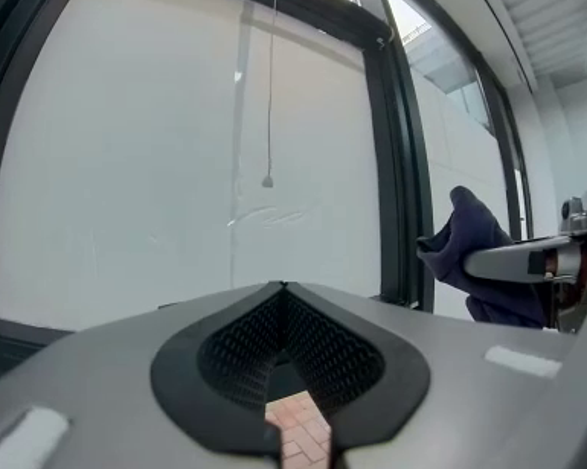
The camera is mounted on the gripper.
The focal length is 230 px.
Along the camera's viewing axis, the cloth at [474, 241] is seven inches out.
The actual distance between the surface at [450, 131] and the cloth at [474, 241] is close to forty-one inches.
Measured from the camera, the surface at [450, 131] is thirty-six inches away.
